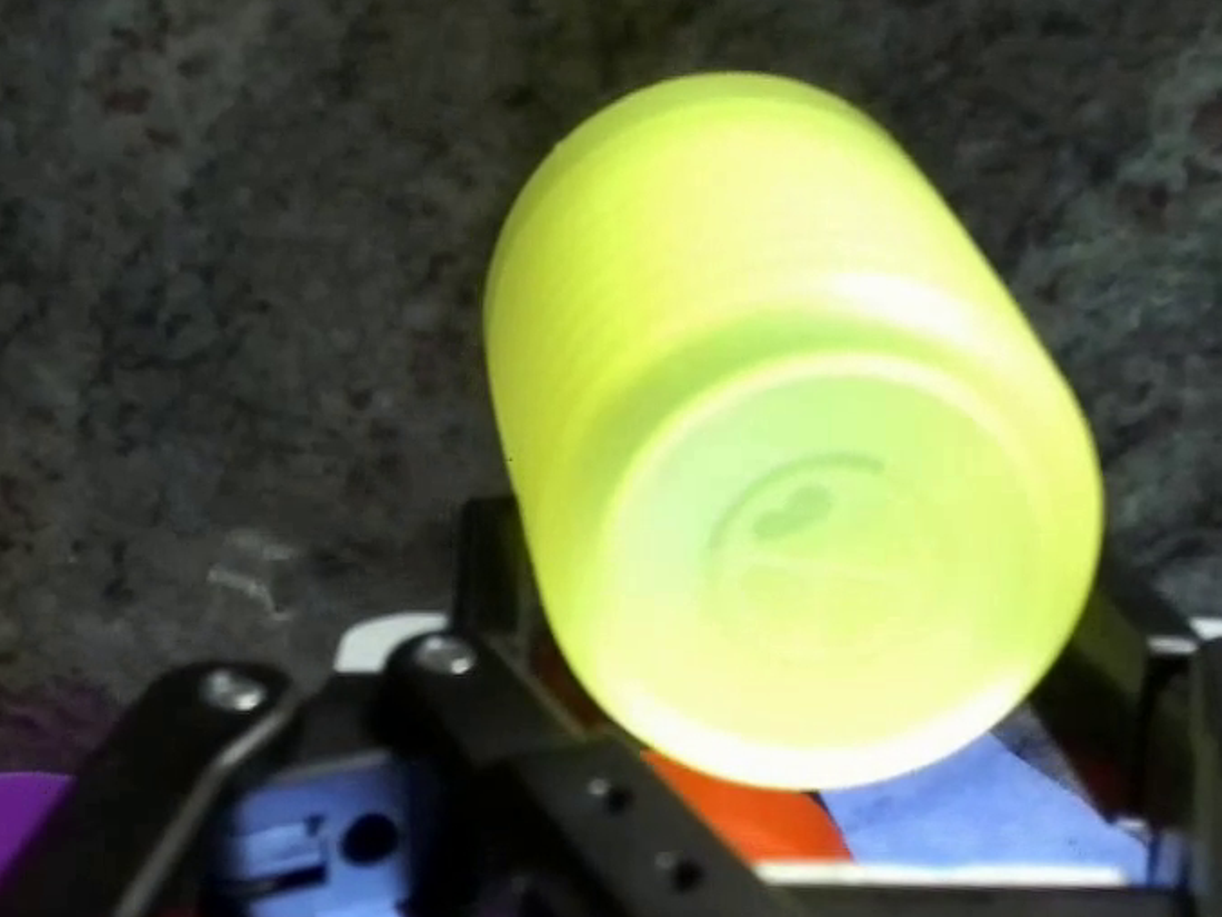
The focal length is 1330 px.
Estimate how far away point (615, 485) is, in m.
0.128
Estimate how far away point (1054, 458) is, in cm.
12.7
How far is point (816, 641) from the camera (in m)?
0.133
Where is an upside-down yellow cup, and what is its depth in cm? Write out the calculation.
Position in the image: (799, 442)
Edges: (537, 578), (1007, 289)
Span in the image = √((1007 − 537)² + (578 − 289)²) = 552 px
Physical span ≈ 5.5 cm
Distance = focal length × physical span ÷ span in the image = 1330 × 5.5 ÷ 552 = 13.3 cm
